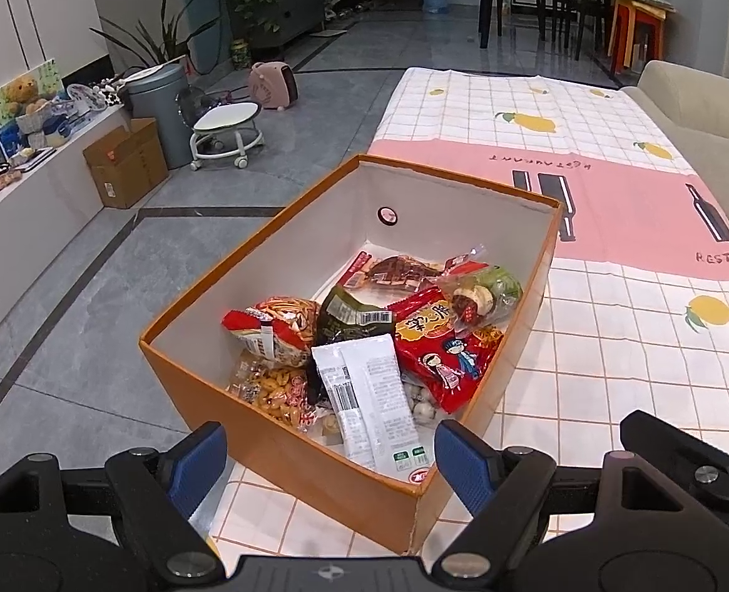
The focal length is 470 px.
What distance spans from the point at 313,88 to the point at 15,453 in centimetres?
208.5

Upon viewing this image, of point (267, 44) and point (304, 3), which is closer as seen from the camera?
point (267, 44)

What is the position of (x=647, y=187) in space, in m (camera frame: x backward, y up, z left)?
(-0.601, 0.168, -0.429)

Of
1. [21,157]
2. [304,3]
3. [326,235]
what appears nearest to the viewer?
[326,235]

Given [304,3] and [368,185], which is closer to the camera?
[368,185]

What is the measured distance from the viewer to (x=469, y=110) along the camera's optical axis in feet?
2.717

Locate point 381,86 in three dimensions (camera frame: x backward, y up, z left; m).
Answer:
(-2.168, 1.045, -0.097)

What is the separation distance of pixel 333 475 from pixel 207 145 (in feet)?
5.151

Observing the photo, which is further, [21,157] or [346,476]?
[21,157]

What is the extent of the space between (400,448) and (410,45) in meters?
3.215

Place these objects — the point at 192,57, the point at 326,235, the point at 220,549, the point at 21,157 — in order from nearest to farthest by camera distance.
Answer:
the point at 220,549 → the point at 326,235 → the point at 21,157 → the point at 192,57

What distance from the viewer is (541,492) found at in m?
0.079

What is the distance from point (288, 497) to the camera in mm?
313

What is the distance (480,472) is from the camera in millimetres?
101

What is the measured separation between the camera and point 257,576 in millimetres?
55

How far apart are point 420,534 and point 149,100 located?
166.3 centimetres

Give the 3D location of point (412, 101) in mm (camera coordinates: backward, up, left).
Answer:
(-877, 389, -100)

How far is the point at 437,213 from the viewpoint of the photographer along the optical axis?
448mm

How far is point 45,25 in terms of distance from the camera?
124.6 centimetres

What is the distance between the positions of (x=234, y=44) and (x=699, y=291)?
2.971m

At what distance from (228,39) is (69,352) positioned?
2423 mm

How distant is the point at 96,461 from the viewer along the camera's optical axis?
74.4 centimetres

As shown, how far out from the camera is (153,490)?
75 mm
